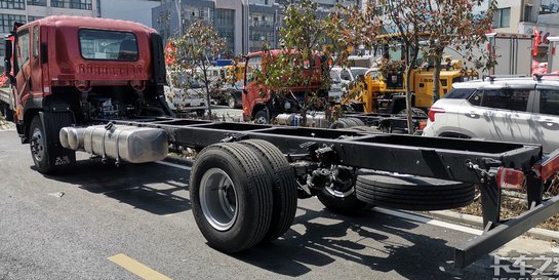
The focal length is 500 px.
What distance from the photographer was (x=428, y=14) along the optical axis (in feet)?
27.1

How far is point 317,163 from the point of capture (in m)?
4.92

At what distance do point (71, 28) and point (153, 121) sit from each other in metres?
2.18

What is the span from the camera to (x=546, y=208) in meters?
3.89

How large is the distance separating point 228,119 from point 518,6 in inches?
1542

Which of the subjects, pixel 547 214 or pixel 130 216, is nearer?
pixel 547 214

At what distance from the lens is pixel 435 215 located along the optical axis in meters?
6.12

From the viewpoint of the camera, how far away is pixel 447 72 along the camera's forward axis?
13.2 metres

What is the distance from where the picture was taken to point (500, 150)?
15.1 feet

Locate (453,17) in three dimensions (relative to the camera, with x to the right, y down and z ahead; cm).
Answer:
(286, -200, 823)

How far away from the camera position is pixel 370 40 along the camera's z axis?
8.61 metres

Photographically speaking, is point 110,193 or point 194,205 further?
point 110,193

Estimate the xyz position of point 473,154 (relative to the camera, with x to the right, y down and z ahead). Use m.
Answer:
(1.46, 0.11, 3.78)

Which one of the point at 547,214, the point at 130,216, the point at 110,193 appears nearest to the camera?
the point at 547,214

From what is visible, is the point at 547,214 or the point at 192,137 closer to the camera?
the point at 547,214

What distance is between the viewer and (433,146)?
523 centimetres

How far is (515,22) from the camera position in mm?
45801

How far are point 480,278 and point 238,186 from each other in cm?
225

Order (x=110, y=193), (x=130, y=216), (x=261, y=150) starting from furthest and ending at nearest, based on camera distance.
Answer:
(x=110, y=193) → (x=130, y=216) → (x=261, y=150)

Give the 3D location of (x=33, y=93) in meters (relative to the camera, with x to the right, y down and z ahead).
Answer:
(-4.27, -0.80, 8.65)

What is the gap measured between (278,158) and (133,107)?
5.61 m

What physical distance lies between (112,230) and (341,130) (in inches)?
113

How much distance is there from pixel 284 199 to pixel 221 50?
9.97 m
